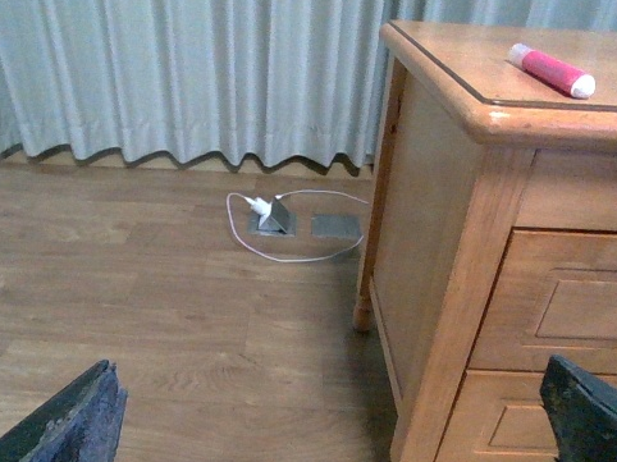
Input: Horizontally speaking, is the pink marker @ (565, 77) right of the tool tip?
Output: yep
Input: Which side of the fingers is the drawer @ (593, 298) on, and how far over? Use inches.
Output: right by 10.2 in
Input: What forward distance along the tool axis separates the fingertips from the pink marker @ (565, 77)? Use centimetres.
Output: 30.2 cm
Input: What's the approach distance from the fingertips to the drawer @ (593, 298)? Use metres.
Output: 0.286 m
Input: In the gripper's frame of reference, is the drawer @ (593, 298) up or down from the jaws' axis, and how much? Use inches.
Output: down by 6.3 in
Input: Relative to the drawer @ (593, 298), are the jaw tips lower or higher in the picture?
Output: lower
